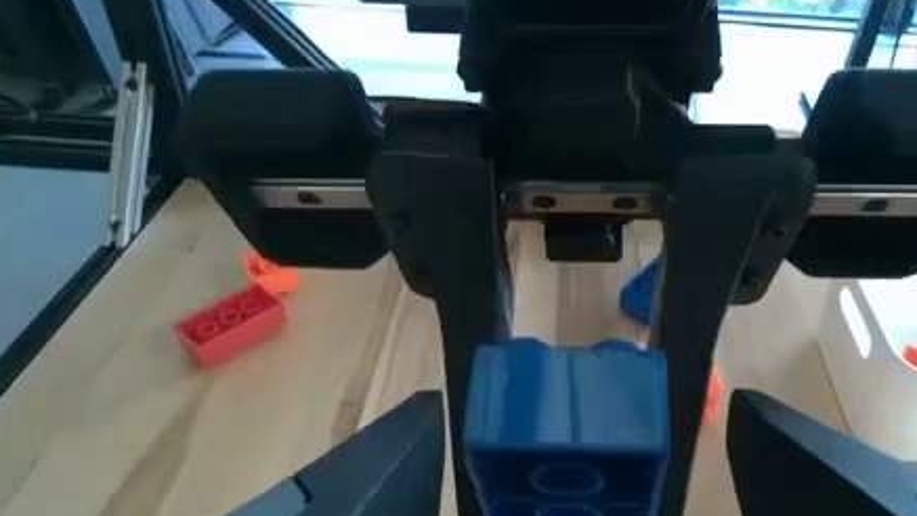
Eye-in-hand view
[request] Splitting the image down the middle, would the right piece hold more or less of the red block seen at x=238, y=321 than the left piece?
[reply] less
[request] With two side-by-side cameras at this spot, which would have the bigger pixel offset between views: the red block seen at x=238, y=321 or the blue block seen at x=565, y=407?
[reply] the blue block
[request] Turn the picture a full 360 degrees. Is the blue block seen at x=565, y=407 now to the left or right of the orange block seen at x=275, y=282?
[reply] right
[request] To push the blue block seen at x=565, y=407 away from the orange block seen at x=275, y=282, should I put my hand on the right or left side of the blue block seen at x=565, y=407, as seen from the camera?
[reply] left
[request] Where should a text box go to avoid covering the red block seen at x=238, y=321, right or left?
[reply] right
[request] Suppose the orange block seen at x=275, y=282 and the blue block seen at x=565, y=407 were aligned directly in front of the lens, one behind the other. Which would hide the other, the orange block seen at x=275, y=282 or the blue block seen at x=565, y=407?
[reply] the blue block
